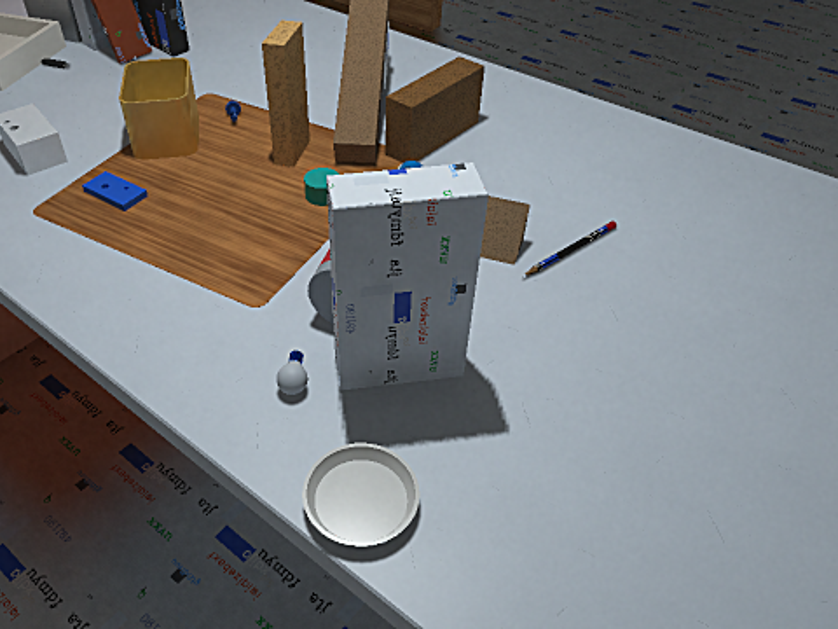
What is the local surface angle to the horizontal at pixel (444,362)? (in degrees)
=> 90°
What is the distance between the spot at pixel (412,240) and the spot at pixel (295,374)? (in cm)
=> 15.9 cm
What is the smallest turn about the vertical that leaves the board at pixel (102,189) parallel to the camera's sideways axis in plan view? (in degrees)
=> 31°
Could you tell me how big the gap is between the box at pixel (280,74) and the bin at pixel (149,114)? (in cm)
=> 10.1 cm
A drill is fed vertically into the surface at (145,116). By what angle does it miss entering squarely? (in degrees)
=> 90°
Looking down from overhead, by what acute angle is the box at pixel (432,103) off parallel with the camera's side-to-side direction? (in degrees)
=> 50°
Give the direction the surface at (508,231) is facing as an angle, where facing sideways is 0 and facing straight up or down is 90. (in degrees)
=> 43°
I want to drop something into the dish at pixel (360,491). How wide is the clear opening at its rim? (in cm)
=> 7.9 cm
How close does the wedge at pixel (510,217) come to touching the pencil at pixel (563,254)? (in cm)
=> 1.7 cm
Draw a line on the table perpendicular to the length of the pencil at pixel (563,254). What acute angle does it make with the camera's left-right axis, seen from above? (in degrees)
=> 47°
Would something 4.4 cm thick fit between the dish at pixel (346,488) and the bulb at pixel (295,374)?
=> yes
